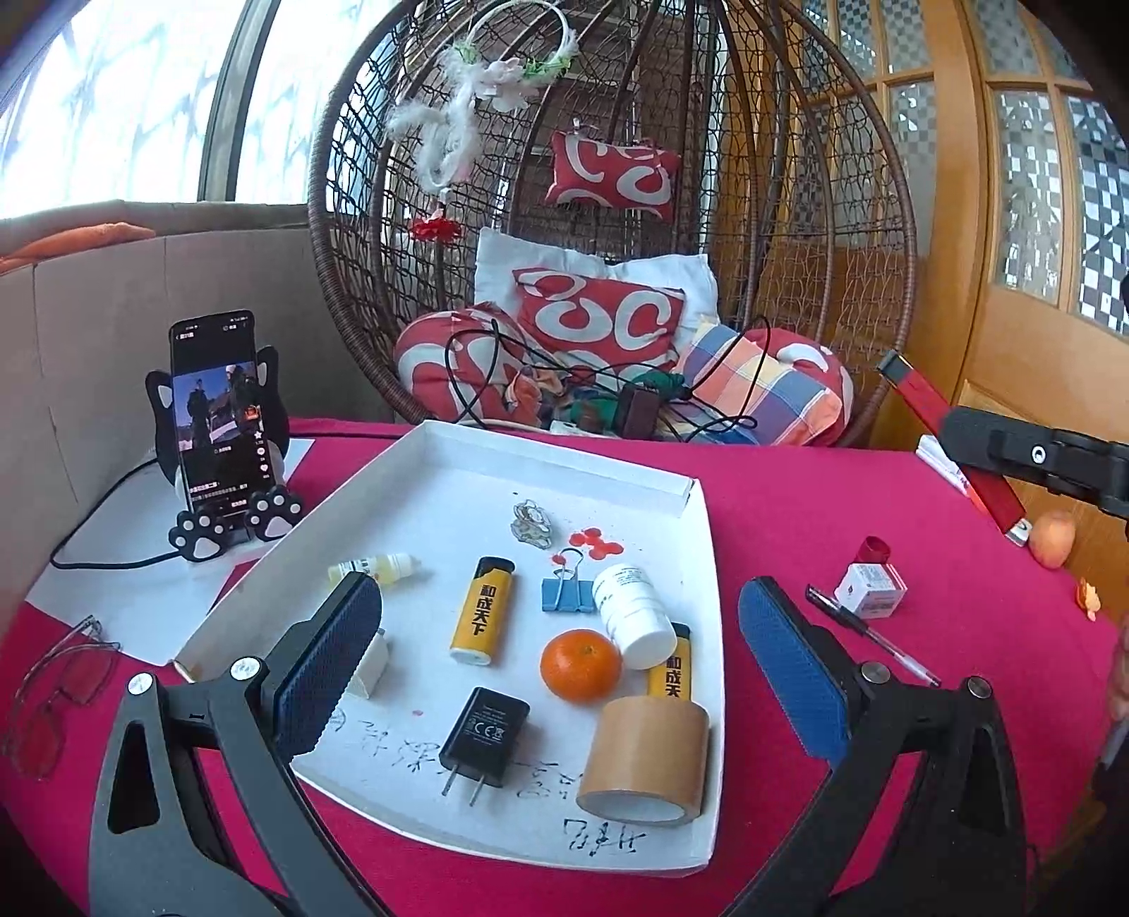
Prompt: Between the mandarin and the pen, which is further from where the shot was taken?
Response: the pen

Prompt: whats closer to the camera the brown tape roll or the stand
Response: the brown tape roll

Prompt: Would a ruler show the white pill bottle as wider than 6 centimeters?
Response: no

